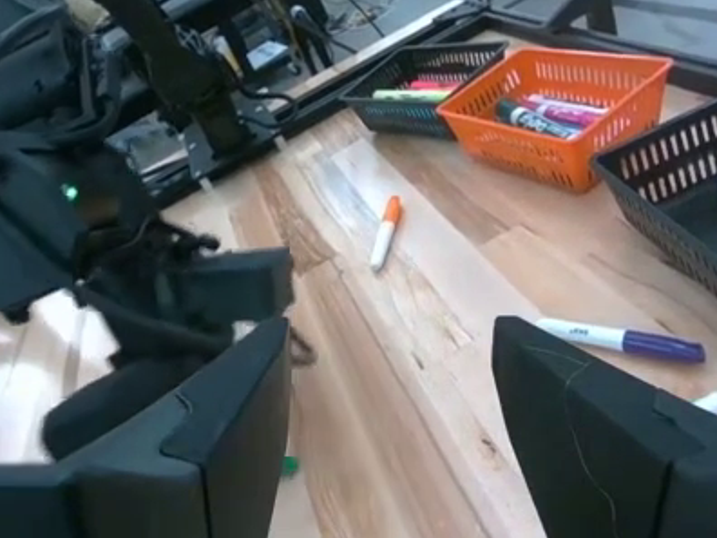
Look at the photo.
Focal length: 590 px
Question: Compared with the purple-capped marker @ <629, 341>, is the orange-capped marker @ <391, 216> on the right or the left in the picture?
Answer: left

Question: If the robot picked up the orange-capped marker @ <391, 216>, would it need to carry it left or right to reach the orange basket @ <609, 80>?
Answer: right

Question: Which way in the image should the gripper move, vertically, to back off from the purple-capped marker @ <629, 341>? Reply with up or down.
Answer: up

